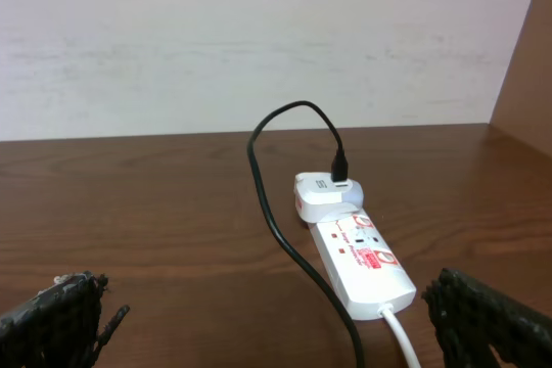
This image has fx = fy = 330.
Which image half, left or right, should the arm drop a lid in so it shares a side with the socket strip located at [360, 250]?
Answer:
right
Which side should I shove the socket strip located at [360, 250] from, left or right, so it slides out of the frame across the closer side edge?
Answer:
left
